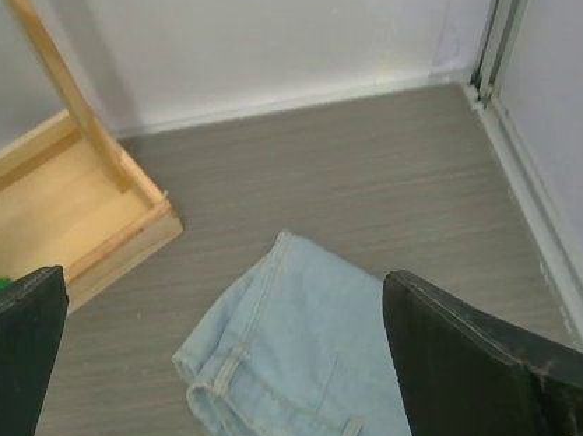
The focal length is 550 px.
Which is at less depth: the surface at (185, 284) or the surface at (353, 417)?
That's the surface at (353, 417).

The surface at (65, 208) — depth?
The camera is 26.2 inches from the surface at (65, 208).

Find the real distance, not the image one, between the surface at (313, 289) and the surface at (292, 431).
5.4 inches

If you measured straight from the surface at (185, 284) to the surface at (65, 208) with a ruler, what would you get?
~7.8 inches

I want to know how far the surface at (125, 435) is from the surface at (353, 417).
Straight line: 8.6 inches.

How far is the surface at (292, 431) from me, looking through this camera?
The surface at (292, 431) sits about 19.0 inches away.

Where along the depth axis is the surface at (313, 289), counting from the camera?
I'd say 21.8 inches.

